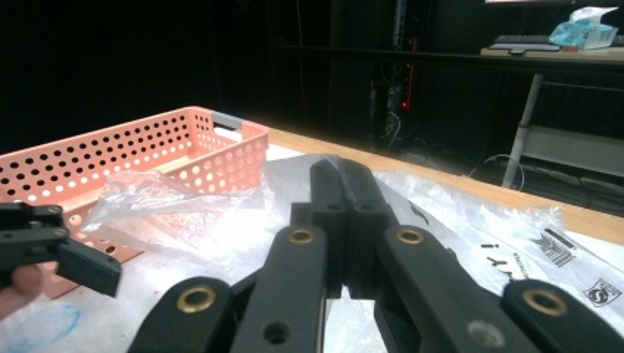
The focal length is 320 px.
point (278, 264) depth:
0.062 m
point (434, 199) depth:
0.389 m
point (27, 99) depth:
0.901 m
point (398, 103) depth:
2.019 m
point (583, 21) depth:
0.987 m
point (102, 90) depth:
1.047 m
